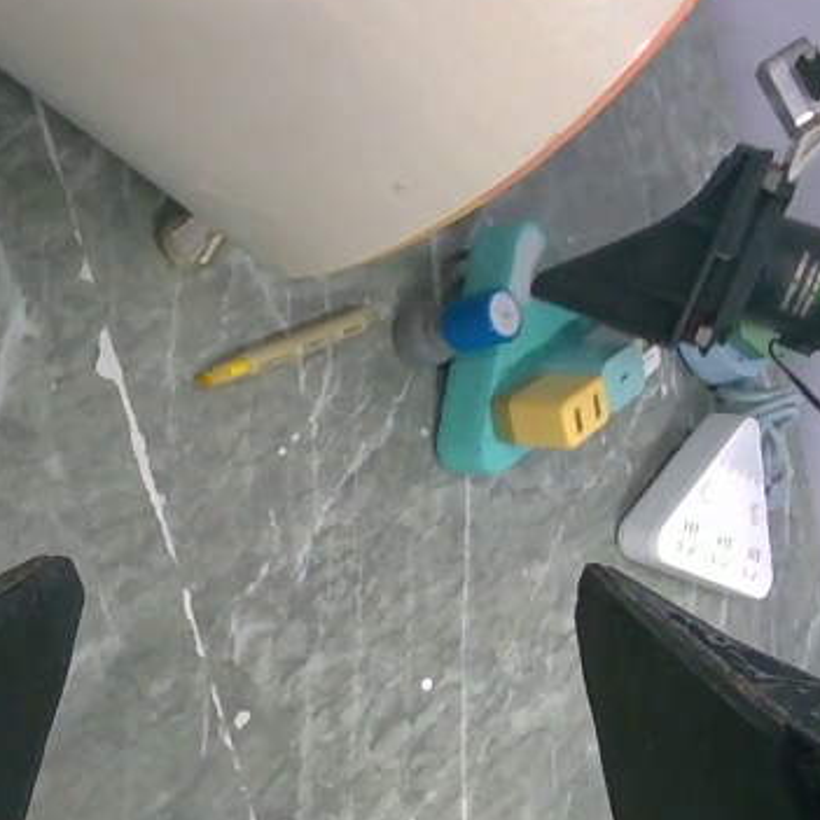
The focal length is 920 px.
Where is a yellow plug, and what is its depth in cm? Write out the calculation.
Pixel: (561, 410)
Edge pixels: (494, 411), (608, 411)
Size in pixels = 608 - 494 = 114 px
Actual size ≈ 5.7 cm
Depth = focal length × actual size / size in pixels = 920 × 5.7 / 114 = 46.0 cm
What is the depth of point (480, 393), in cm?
46.9
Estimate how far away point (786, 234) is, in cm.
43.5
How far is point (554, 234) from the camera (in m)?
0.578
